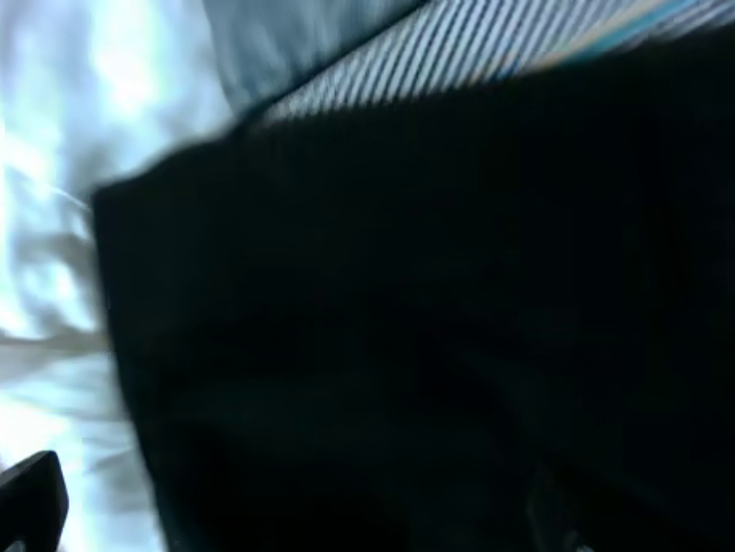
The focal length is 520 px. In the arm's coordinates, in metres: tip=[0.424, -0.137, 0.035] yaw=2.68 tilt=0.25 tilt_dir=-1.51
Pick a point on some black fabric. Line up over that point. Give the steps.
Black fabric: at (468, 324)
Going straight down, the gripper lands at: (320, 424)
Error right in the picture ≈ 0.031 m
Error up in the picture ≈ 0.025 m
Picture right, in the arm's axes = (cos(yaw), sin(yaw)) = (cos(2.68), sin(2.68)) = (-0.895, 0.445)
Picture up, in the arm's axes = (-sin(yaw), cos(yaw)) = (-0.445, -0.895)
Move = error right · picture right + error up · picture up = 0.031 · (-0.895, 0.445) + 0.025 · (-0.445, -0.895) = (-0.039, -0.009) m
Target = tip + move = (0.424, -0.137) + (-0.039, -0.009) = (0.385, -0.146) m
Length of the move = √((-0.039)² + (-0.009)²) = 0.040 m
Lined up before the move (within 0.02 m)? 0.040 ≥ 0.02, so no
